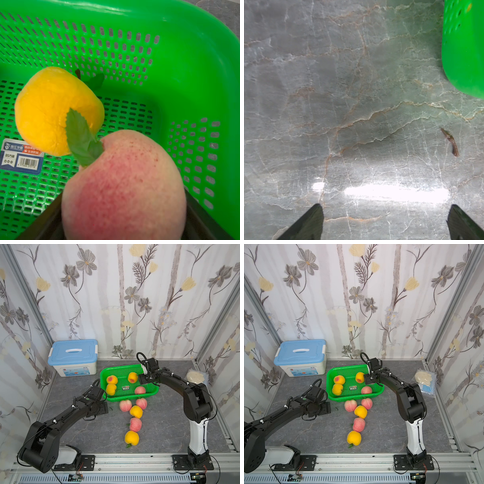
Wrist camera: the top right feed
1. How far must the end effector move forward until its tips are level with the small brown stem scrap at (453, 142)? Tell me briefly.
I'd say 6.1 centimeters.
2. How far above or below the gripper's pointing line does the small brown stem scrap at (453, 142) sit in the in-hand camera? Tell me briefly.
Go 1.1 centimeters up.
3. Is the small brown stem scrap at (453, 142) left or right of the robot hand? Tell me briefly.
Right.
